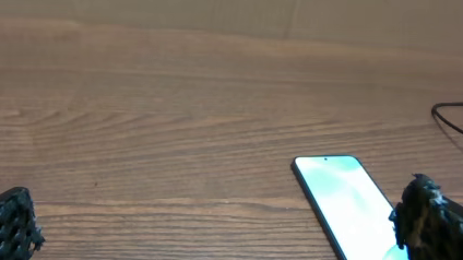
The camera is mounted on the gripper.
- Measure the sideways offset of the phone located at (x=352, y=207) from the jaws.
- Right 13.1 centimeters.
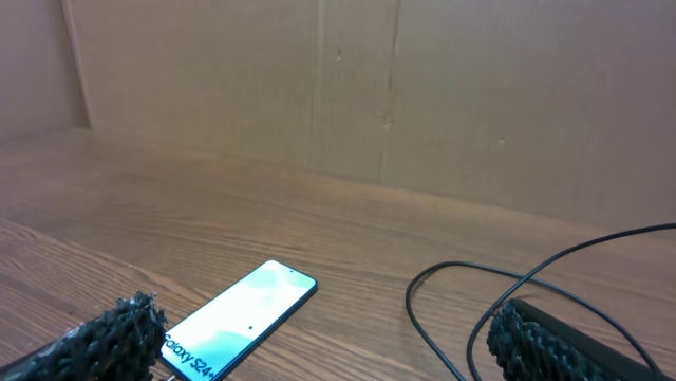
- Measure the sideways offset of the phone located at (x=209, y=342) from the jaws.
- Left 11.2 centimeters.
